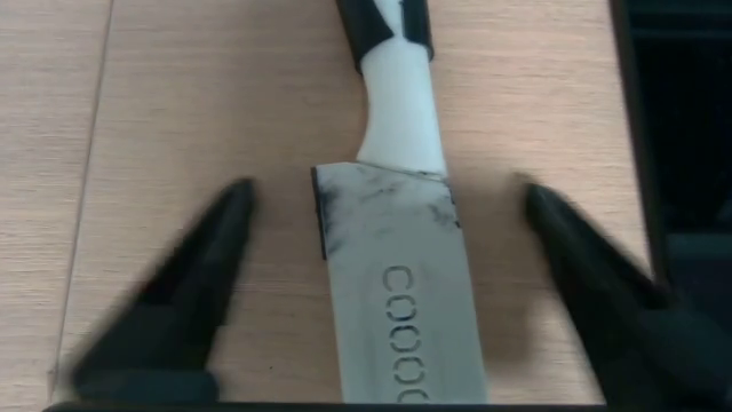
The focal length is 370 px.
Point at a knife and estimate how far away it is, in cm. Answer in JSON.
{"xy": [394, 263], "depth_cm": 12.3}
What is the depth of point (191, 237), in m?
0.096
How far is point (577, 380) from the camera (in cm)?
13.1
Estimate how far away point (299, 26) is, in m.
0.163
